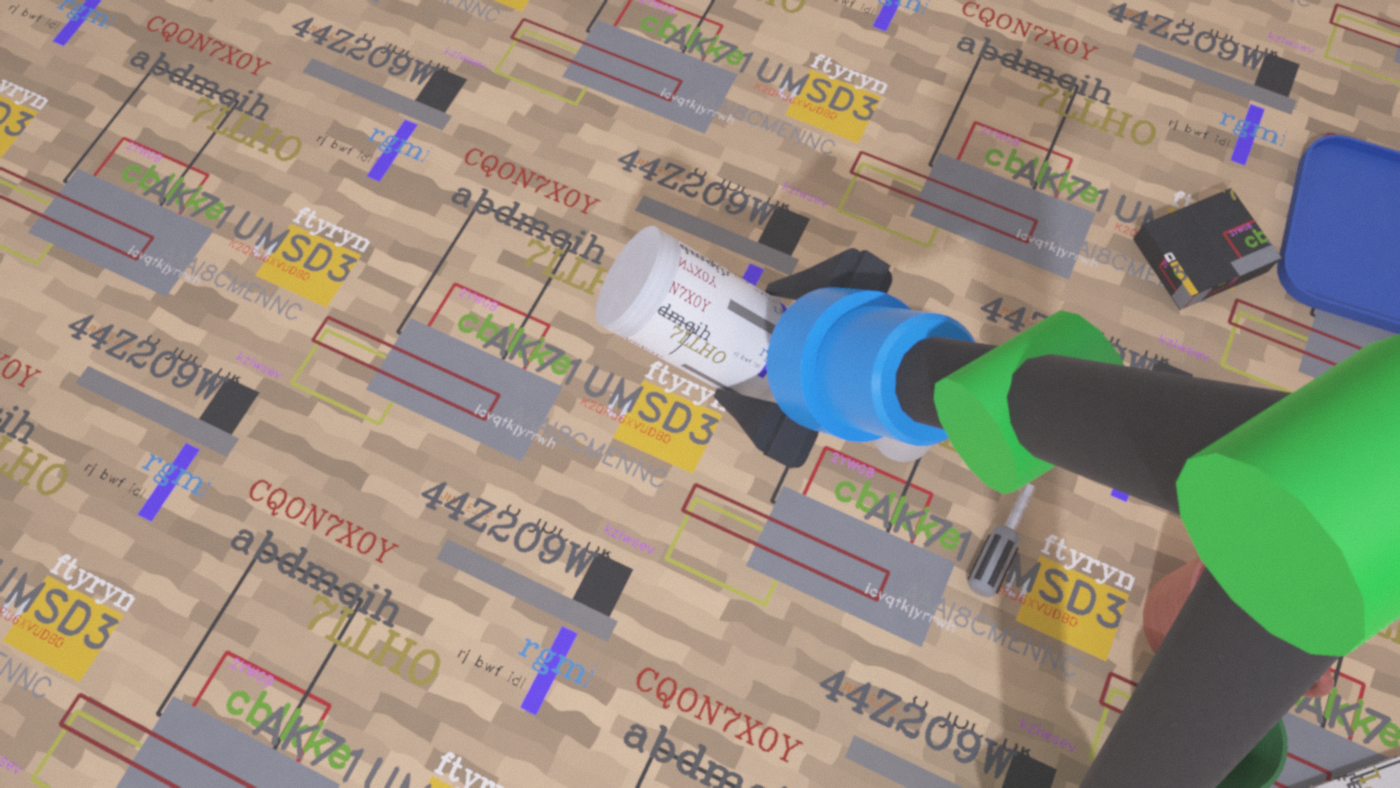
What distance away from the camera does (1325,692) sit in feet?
2.558

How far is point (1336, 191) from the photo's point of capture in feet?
3.254

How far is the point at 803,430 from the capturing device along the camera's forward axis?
62.7 cm

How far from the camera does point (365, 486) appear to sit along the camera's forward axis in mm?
900

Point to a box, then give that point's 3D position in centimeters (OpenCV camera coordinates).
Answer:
[1206,248], at (41.5, -11.9, 94.5)

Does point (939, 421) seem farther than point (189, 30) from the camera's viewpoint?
No

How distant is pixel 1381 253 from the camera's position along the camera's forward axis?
3.181ft

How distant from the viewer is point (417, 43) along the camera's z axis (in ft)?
3.466

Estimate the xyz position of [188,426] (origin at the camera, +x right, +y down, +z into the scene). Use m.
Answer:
(-0.408, 0.026, 0.919)

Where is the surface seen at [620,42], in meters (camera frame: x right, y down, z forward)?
(-0.073, -0.322, 1.056)

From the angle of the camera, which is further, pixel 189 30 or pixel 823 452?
pixel 189 30

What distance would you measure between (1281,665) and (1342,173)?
831mm

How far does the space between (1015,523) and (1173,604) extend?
0.124 meters

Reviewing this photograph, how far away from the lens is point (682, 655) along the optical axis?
2.792 feet

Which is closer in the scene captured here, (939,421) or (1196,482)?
(1196,482)

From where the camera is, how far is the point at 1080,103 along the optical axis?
103.0cm

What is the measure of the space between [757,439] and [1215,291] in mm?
521

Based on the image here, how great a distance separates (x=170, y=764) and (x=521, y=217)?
0.501 metres
